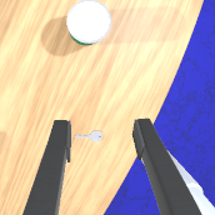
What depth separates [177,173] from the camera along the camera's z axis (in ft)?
0.371

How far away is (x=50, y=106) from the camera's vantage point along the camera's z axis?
477 millimetres

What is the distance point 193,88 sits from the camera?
1.267m

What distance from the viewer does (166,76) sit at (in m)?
0.495

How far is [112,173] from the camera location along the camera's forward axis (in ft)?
1.730

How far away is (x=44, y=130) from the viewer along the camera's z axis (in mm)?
487
